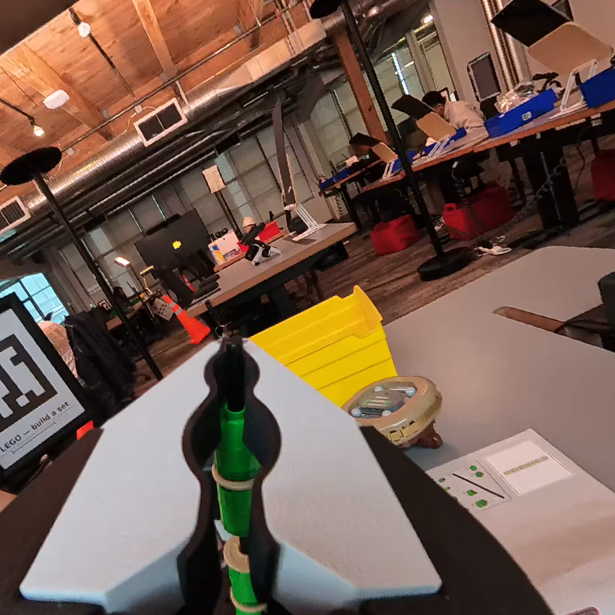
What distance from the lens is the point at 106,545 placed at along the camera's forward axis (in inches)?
2.38

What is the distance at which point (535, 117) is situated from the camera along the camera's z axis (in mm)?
2863

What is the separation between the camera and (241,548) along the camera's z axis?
0.134 metres

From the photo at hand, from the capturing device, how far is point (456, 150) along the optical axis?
3.317 meters

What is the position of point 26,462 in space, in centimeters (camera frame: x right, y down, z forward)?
(-57.7, 31.9, 77.8)

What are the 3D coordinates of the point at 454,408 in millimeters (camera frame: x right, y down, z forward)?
(149, 113, 477)

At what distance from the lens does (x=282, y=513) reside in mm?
71

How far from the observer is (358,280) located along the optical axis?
14.815 ft

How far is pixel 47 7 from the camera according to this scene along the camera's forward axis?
8.155 ft

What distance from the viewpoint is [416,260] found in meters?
4.217

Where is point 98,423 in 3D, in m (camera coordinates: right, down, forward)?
(-1.537, 0.864, 2.914)

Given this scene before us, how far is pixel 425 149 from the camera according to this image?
427.0 cm
